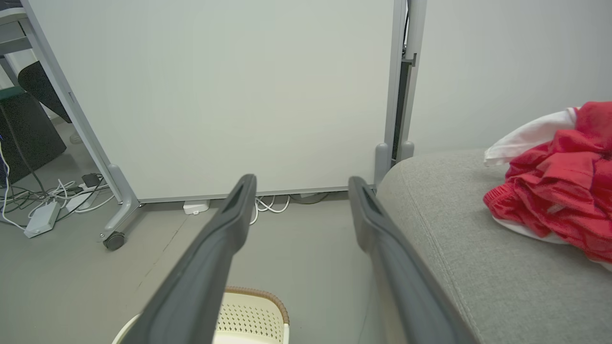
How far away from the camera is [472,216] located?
11.71 inches

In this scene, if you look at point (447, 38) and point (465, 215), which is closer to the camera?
point (465, 215)

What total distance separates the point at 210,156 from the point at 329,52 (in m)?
0.504

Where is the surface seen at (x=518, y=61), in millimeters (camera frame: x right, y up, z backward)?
(581, 293, -602)

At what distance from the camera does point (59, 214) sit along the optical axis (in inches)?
39.09

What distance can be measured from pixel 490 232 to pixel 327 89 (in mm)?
525

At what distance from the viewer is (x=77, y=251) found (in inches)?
31.52

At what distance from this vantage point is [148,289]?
0.647 m

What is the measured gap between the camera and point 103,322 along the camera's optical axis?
574 mm

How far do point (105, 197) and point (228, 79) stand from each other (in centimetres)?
94.6

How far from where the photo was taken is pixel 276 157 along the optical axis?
2.602 ft

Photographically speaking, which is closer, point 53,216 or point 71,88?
point 71,88

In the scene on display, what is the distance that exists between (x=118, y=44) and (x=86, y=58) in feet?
0.397

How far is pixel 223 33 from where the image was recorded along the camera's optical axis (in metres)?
0.600

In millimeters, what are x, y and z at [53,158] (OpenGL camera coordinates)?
(-1810, 75, -1592)

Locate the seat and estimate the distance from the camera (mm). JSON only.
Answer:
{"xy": [477, 258], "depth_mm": 251}

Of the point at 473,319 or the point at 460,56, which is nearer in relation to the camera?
the point at 473,319

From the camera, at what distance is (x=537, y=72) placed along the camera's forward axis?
614 millimetres
